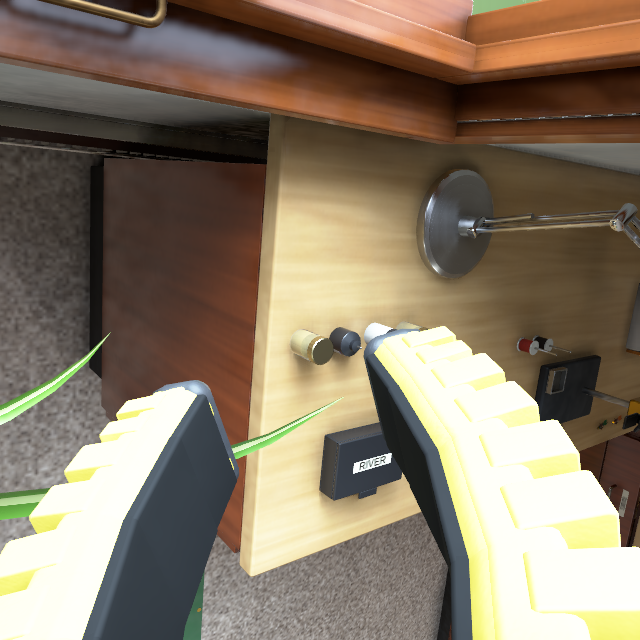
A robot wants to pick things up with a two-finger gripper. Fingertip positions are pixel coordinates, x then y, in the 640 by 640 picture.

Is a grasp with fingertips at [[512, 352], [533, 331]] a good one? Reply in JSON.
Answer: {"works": true}

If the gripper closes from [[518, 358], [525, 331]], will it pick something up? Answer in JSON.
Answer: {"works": true}

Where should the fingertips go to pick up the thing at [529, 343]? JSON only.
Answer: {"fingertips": [[520, 356], [527, 333]]}

